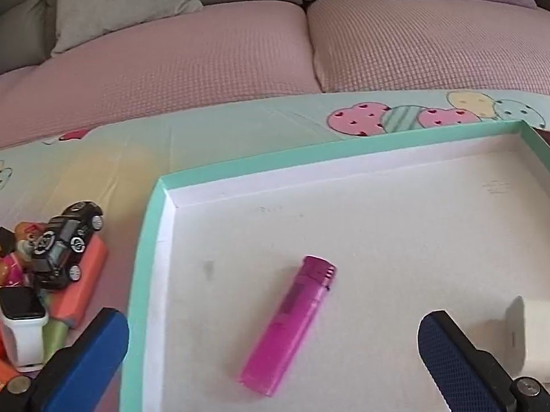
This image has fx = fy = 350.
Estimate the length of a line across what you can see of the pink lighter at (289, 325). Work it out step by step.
Real size ≈ 1.8 cm
Edges: (274, 317), (304, 334)
Size in the image = sqrt((304 - 274)^2 + (334 - 317)^2) = 34 px
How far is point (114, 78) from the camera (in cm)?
48.2
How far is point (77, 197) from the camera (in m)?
0.282
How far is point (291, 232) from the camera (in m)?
0.220
